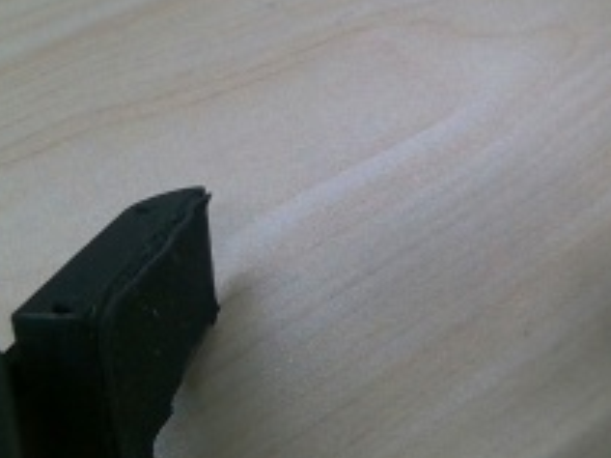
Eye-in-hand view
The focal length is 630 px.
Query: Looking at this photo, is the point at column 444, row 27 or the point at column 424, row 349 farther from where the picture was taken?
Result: Of the point at column 444, row 27 and the point at column 424, row 349, the more remote from the camera is the point at column 444, row 27.
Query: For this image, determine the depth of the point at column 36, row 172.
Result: Relative to the camera, the point at column 36, row 172 sits at a depth of 4.8 inches.
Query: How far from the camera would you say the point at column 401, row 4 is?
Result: The point at column 401, row 4 appears at a camera distance of 5.2 inches.
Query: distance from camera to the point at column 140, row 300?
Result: Measured from the camera, the point at column 140, row 300 is 2.8 inches away.
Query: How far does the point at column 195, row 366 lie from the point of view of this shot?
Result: The estimated depth of the point at column 195, row 366 from the camera is 4.0 inches.
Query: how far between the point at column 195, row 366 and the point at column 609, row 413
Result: Going straight from the point at column 195, row 366 to the point at column 609, row 413 covers 2.5 inches.
